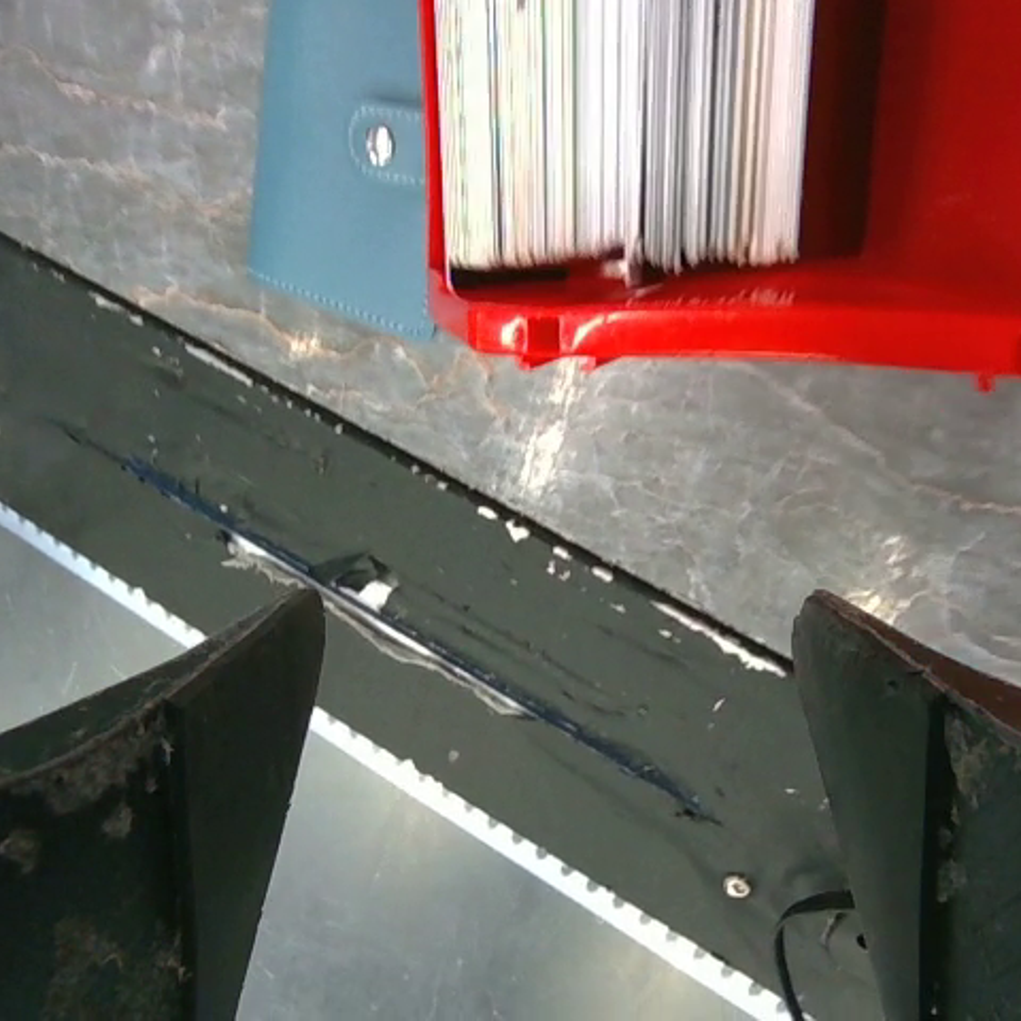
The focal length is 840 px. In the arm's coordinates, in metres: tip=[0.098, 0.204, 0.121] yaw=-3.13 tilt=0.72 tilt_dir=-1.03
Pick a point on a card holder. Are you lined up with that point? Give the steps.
Card holder: pixel (341, 196)
Where the gripper would land if it went straight down: (706, 479)
Offset right in the image ~ -0.107 m
Offset up in the image ~ 0.081 m
Image right, in the arm's axes = (cos(yaw), sin(yaw)) = (cos(-3.13), sin(-3.13)) = (-1.000, -0.012)
Image up, in the arm's axes = (-sin(yaw), cos(yaw)) = (0.012, -1.000)
Move = offset right * image right + offset up * image up = -0.107 * (-1.000, -0.012) + 0.081 * (0.012, -1.000) = (0.108, -0.080) m
New position = tip + move = (0.098, 0.204) + (0.108, -0.080) = (0.206, 0.124) m
Length of the move = sqrt(0.108**2 + (-0.080)**2) = 0.134 m
Lined up (within 0.02 m)? 0.134 >= 0.02, so no
